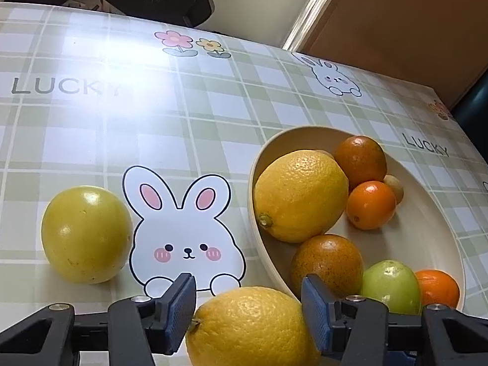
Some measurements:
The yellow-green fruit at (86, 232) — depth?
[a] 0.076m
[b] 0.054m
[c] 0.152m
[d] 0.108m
[c] 0.152m

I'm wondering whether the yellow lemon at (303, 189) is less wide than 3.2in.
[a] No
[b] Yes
[b] Yes

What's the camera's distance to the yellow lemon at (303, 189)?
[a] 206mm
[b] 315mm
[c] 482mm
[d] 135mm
[a] 206mm

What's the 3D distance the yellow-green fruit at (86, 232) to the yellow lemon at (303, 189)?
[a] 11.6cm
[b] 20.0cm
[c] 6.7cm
[a] 11.6cm

